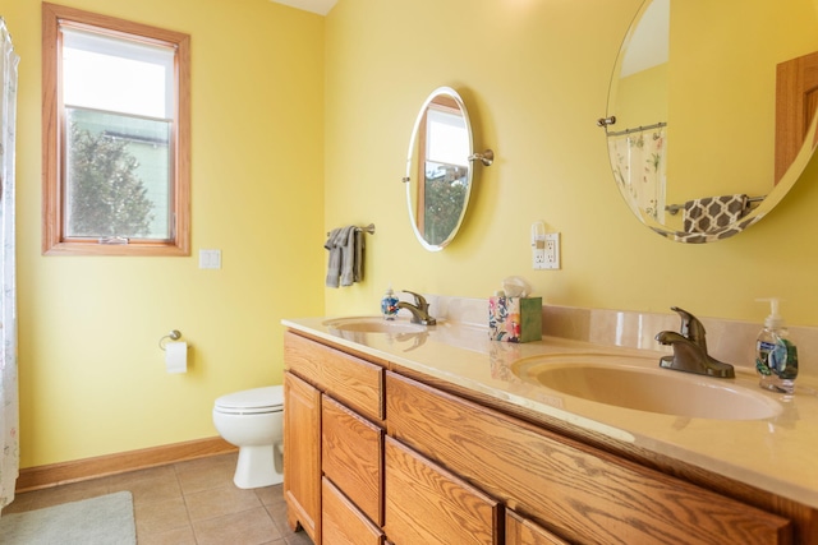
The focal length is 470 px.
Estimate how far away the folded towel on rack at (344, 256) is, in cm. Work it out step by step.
Endpoints: (345, 226), (345, 286)
Actual size: about 32.2 cm
Apparent size = 286 - 226 = 60 px
Depth = focal length * actual size / apparent size = 470 * 32.2 / 60 = 252.2 cm
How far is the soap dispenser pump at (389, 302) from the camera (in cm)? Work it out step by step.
Endpoints: (390, 287), (389, 320)
Actual size: about 13.3 cm
Apparent size = sqrt((390 - 389)^2 + (320 - 287)^2) = 33 px
Depth = focal length * actual size / apparent size = 470 * 13.3 / 33 = 189.4 cm
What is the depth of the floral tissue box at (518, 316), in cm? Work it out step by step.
Endpoints: (488, 318), (542, 318)
Actual size: about 15.1 cm
Apparent size = 542 - 488 = 54 px
Depth = focal length * actual size / apparent size = 470 * 15.1 / 54 = 131.4 cm
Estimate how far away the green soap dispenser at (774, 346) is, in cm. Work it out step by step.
Endpoints: (777, 298), (776, 392)
Actual size: about 15.9 cm
Apparent size = sqrt((777 - 776)^2 + (392 - 298)^2) = 94 px
Depth = focal length * actual size / apparent size = 470 * 15.9 / 94 = 79.5 cm
